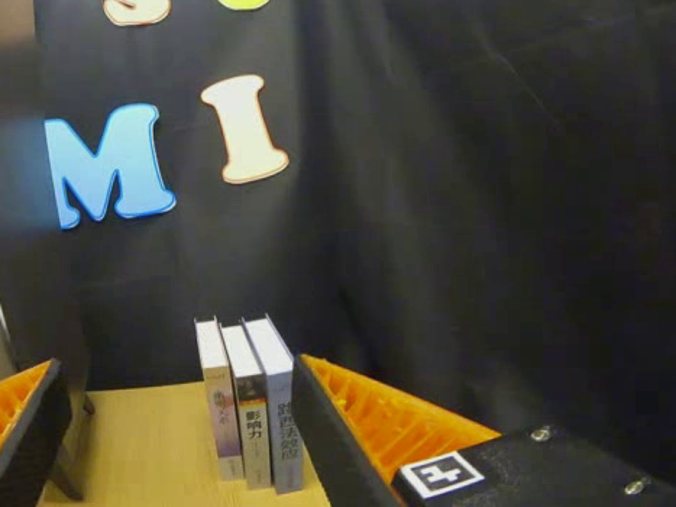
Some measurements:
Of point (429,22) and point (199,26), the one in front from the camera's view is point (429,22).
Along the camera's viewing axis, point (356,47) is 38.1 inches out.
From the viewpoint of this photo, point (501,158) is 28.9 inches away.
distance from point (48,38) to point (429,22) is roughly 34.7 inches
